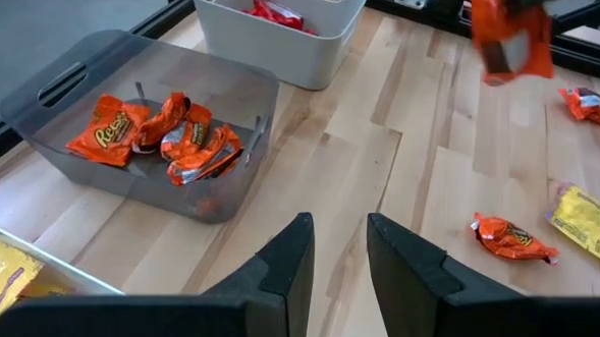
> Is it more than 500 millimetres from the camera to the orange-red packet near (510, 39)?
no
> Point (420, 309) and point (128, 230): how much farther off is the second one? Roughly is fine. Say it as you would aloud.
two hundred twenty-eight millimetres
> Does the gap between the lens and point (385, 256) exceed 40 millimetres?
yes
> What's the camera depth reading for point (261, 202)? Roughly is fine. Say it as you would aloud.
three hundred twenty-four millimetres
